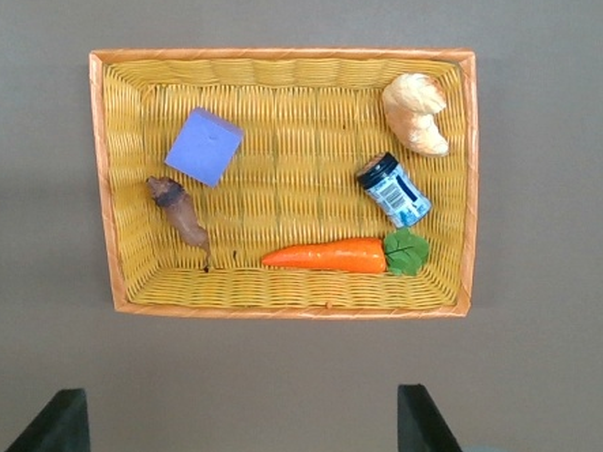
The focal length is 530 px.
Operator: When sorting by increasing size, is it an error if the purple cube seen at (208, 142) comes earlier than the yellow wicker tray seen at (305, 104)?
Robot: No.
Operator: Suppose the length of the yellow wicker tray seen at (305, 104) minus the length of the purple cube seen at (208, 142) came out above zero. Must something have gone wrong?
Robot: No.
